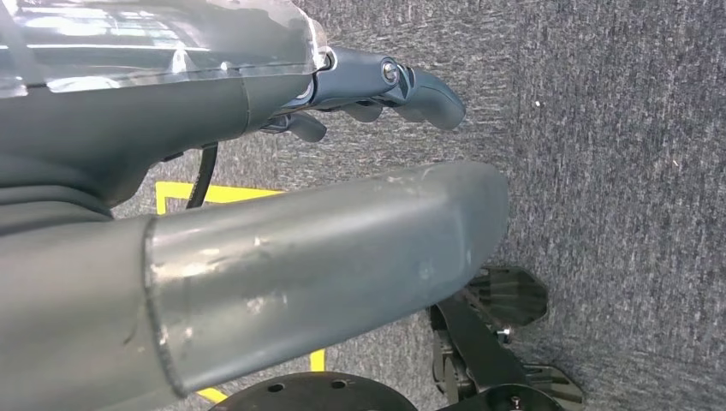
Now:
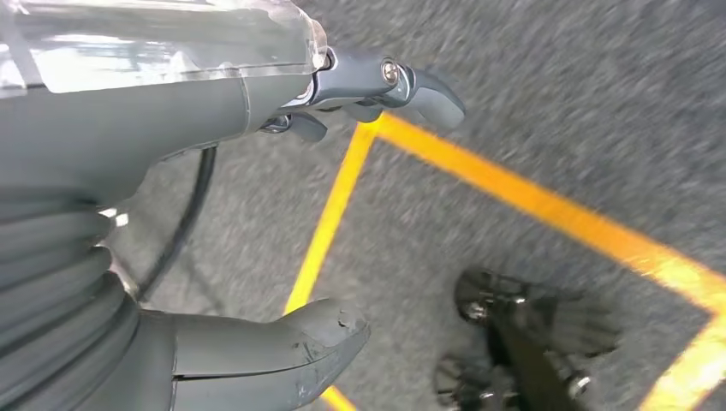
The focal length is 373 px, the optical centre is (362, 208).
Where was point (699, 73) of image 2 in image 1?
[619, 44]
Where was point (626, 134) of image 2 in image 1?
[563, 104]
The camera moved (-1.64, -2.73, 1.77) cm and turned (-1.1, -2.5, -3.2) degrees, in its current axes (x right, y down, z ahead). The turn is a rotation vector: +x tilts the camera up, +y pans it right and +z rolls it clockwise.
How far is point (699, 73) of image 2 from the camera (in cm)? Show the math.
Same point in image 1: (619, 44)
Lens distortion: small
Corrected for the turn = (619, 44) rotated by (1.1, 2.5, 3.2) degrees = (656, 46)
Parallax in x = 656 − 699 = -43 px
Pixels from centre = 656 − 362 = 294 px
Depth = (focal length × move right − pixels from centre × move ahead) / parallax = (373 × (-1.64) − 294 × 1.77) / (-43) = (-611.72 − 520.38) / (-43) = -1132.1 / (-43) = 26.3 cm
